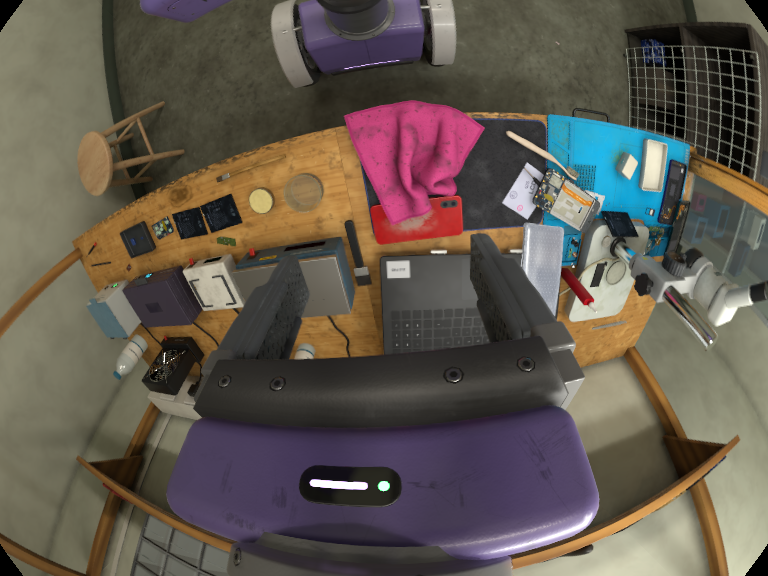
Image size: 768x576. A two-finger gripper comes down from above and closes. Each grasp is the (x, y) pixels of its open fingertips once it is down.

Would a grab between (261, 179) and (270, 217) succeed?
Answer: Yes

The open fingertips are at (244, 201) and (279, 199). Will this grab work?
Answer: Yes

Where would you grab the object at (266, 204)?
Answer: [[251, 185], [273, 215]]

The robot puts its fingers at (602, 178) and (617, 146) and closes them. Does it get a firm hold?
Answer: No

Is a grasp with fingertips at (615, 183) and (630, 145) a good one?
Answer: Yes

